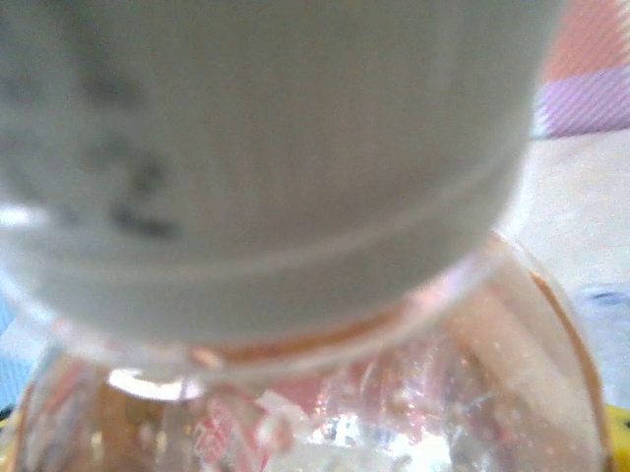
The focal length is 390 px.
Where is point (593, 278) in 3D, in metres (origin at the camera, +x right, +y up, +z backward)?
(0.268, -0.039, -0.363)

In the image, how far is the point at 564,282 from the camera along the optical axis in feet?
1.238

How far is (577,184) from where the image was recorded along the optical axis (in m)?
0.427

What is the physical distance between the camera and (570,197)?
1.393 ft

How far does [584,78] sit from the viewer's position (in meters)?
0.414

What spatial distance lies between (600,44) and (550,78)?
54mm

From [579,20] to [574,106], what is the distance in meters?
0.105

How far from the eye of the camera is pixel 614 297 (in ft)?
1.016

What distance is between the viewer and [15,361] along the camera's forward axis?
0.615 metres

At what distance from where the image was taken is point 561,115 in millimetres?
461

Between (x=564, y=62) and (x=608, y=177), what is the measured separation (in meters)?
0.132

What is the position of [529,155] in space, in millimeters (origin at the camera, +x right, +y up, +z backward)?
(279, 104, -490)

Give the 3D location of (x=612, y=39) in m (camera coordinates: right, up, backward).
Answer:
(0.293, 0.192, -0.373)

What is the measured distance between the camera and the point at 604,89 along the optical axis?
414mm

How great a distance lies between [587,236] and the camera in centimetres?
38.9
